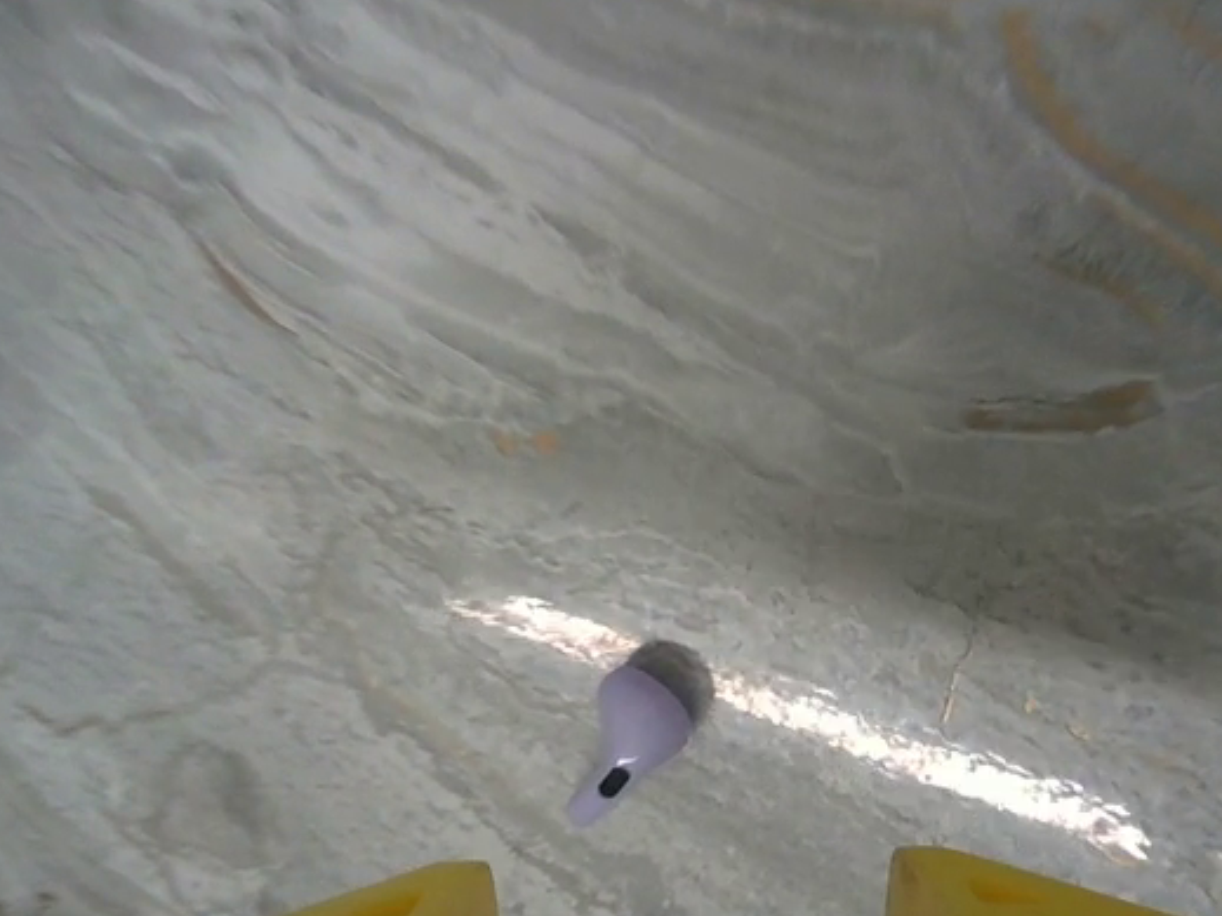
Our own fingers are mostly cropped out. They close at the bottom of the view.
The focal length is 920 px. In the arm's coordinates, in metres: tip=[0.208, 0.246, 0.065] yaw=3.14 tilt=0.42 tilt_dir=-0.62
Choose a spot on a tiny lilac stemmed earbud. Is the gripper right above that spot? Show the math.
Tiny lilac stemmed earbud: at (660, 691)
Spot straight below the gripper: (809, 707)
Error right in the picture ≈ -0.023 m
Error up in the picture ≈ 0.003 m
Picture right, in the arm's axes = (cos(yaw), sin(yaw)) = (cos(3.14), sin(3.14)) = (-1.000, 0.002)
Picture up, in the arm's axes = (-sin(yaw), cos(yaw)) = (-0.002, -1.000)
Move = error right * picture right + error up * picture up = -0.023 * (-1.000, 0.002) + 0.003 * (-0.002, -1.000) = (0.023, -0.003) m
Goal = tip + move = (0.208, 0.246) + (0.023, -0.003) = (0.231, 0.243) m
Distance to move = sqrt(0.023^2 + (-0.003)^2) = 0.023 m
Lined up (within 0.02 m)? 0.023 >= 0.02, so no
